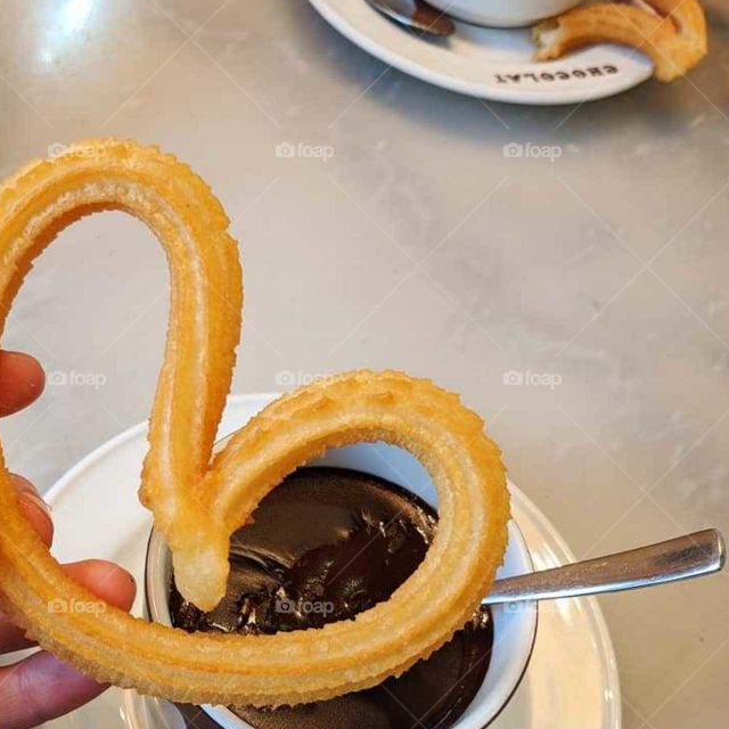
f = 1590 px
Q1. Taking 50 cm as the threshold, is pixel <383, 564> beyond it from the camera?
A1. nope

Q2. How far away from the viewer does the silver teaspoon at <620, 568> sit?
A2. About 36.0 cm.

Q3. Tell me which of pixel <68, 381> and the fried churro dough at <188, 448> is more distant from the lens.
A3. That's pixel <68, 381>.

